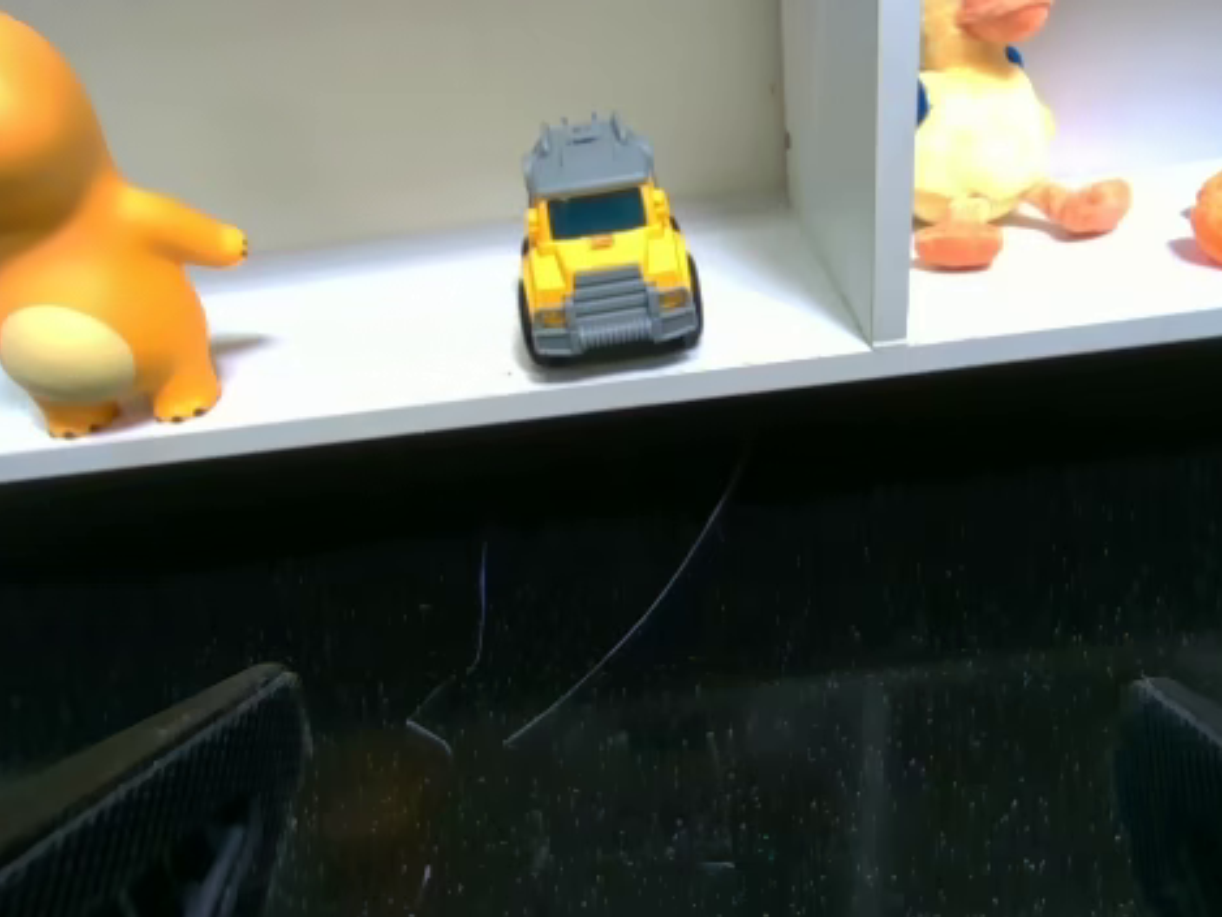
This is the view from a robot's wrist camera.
I'm curious how wide the yellow truck located at (x=608, y=272) is.
To grasp the yellow truck located at (x=608, y=272), the gripper must open about 5.5 centimeters.
